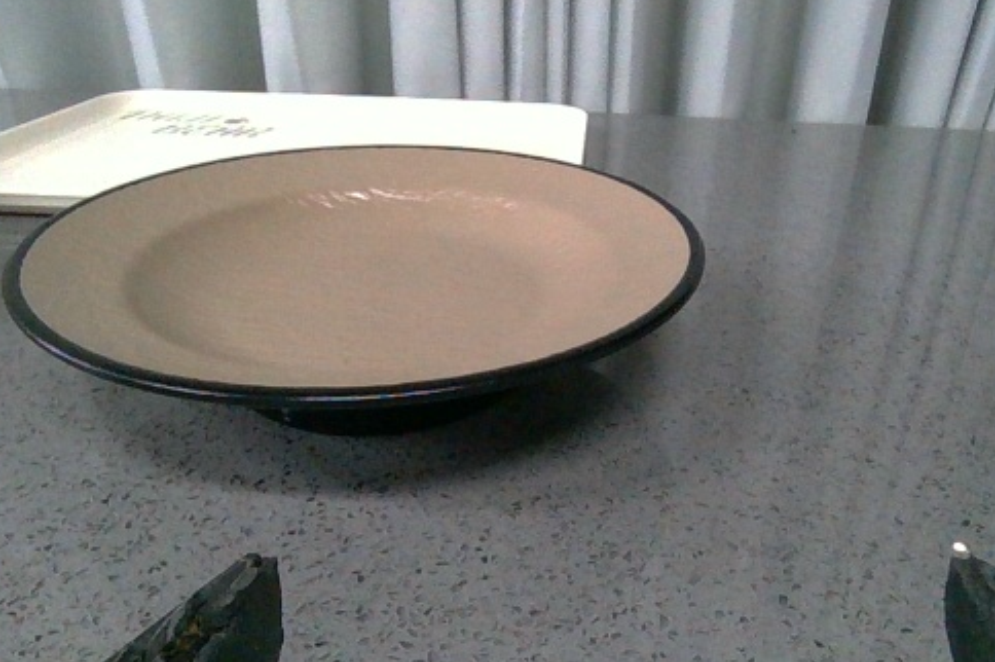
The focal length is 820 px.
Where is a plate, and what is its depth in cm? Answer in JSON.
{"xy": [303, 284], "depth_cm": 31.1}
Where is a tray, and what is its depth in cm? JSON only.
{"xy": [42, 165], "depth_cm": 52.5}
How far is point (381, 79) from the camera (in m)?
0.73
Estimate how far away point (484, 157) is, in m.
0.36
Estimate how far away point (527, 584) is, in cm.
20.5
